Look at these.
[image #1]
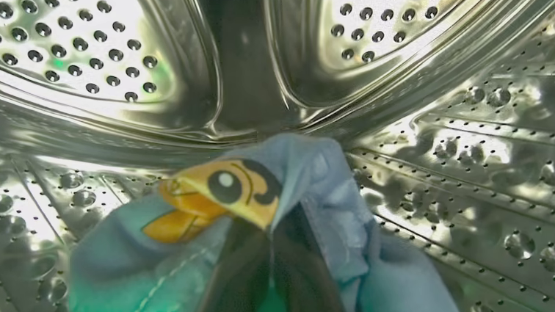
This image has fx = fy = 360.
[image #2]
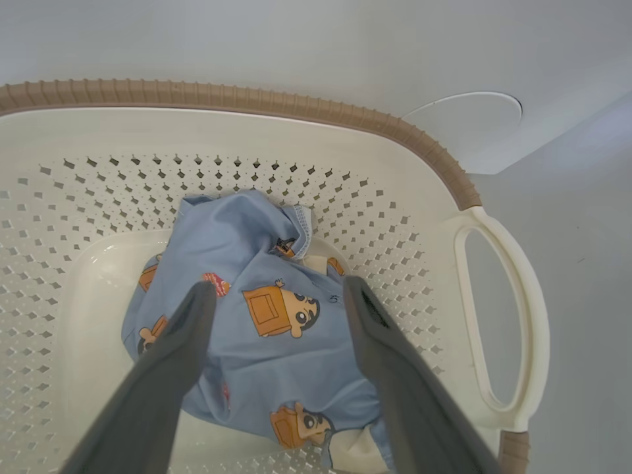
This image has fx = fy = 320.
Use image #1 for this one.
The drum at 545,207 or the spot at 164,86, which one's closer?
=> The drum at 545,207
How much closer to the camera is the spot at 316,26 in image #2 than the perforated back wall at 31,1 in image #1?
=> 64 millimeters
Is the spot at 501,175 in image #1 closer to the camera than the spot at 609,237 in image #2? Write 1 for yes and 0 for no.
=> 1
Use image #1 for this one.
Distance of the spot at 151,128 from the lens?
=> 294 millimeters
